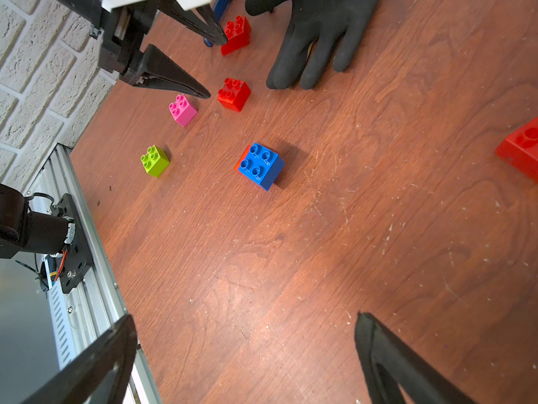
**Which way, and how far, should the hand shift sideways to be centered on the black glove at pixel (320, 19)?
A: right: 7.8 centimeters
B: left: 7.8 centimeters**
A

**Sideways, where's the lime green square brick compared to the fingertips?
A: left: 13.8 centimeters
B: right: 13.8 centimeters**
A

**How far in front of the tool tip does the black glove sit along the tool axis, ignoring sideways offset?
A: 24.2 centimeters
B: 42.1 centimeters**
A

